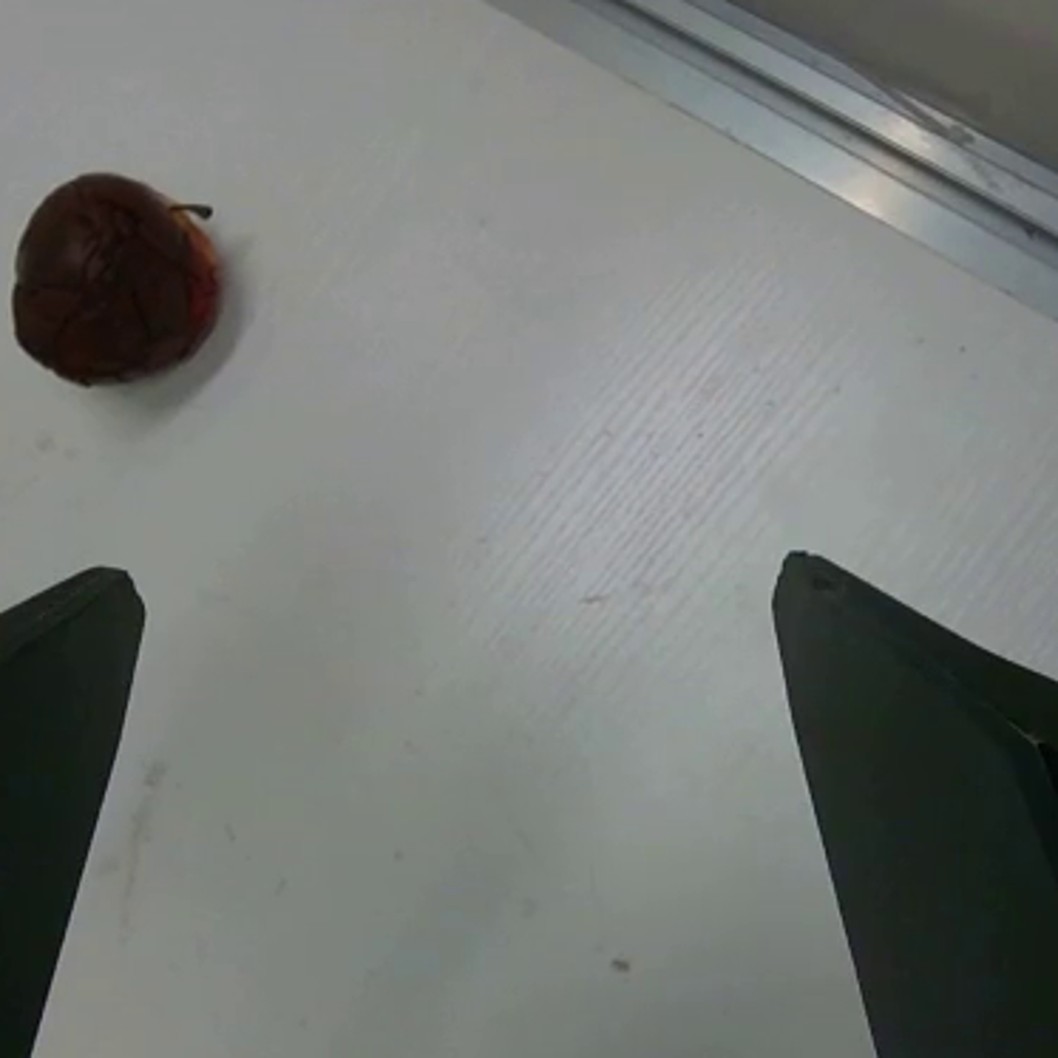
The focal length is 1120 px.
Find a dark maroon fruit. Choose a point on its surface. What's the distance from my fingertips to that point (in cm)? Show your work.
Where the fingertips would meet: at (452, 589), depth ≈ 14.9 cm
Dark maroon fruit: at (117, 293), depth ≈ 35.9 cm
Forward = object depth - fingertip depth = 35.9 - 14.9 = 21.0 cm
Right of the fingertips ≈ -11.5 cm
Down from the fingertips ≈ -6.8 cm
Total distance = √(forward² + right² + down²) = √(21.0² + (-11.5)² + (-6.8)²) = 24.9 cm
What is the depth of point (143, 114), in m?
0.437
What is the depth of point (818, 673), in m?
0.129
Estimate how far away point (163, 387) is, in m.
0.407
